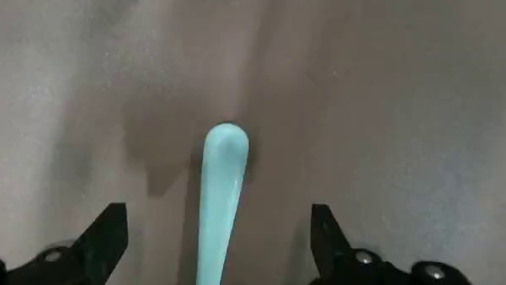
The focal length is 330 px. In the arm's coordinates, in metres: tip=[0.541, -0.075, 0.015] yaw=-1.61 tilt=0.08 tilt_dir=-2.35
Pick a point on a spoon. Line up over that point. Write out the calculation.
Spoon: pixel (221, 188)
Going straight down, the gripper lands at: (221, 199)
Gap right in the picture ≈ 0.000 m
Gap up in the picture ≈ 0.006 m
Picture right, in the arm's axes = (cos(yaw), sin(yaw)) = (cos(-1.61), sin(-1.61)) = (-0.039, -0.999)
Picture up, in the arm's axes = (-sin(yaw), cos(yaw)) = (0.999, -0.039)
Move = gap right × picture right + gap up × picture up = 0.000 × (-0.039, -0.999) + 0.006 × (0.999, -0.039) = (0.006, 0.000) m
New position = tip + move = (0.541, -0.075) + (0.006, 0.000) = (0.547, -0.075) m
Length of the move = √(0.006² + 0.000²) = 0.006 m
Lined up already (within 0.02 m)? 0.006 < 0.02, so yes
